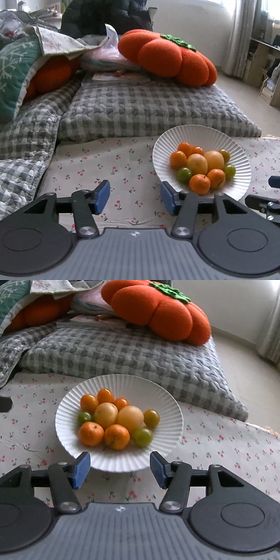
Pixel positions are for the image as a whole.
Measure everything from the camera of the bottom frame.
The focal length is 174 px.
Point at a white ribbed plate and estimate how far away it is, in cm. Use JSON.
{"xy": [168, 406], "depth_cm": 30.9}
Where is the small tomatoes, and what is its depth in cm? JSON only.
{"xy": [142, 436], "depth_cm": 25.5}
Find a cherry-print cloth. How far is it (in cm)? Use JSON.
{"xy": [226, 443], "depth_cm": 30.5}
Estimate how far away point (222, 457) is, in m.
0.283
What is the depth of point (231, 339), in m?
1.791
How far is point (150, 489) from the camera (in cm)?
24.3
